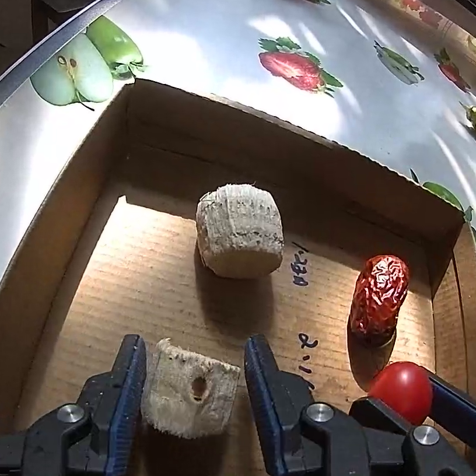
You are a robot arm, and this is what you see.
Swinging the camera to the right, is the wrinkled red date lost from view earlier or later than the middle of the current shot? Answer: later
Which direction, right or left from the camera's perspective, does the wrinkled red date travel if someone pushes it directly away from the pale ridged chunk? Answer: right
